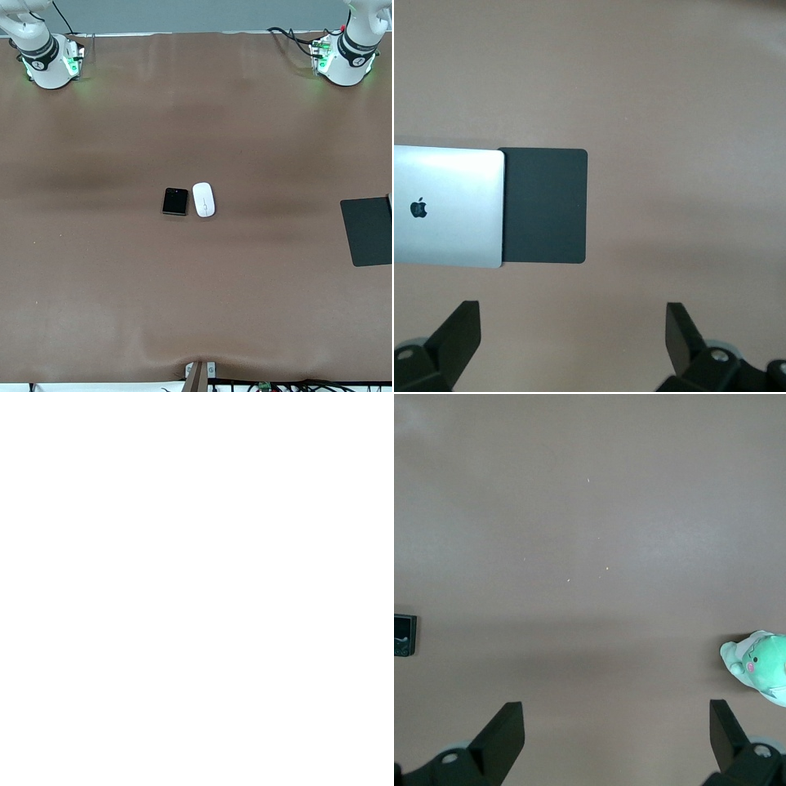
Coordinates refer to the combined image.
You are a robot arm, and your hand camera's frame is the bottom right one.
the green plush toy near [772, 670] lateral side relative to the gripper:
Right
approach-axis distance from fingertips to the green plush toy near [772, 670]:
300 mm
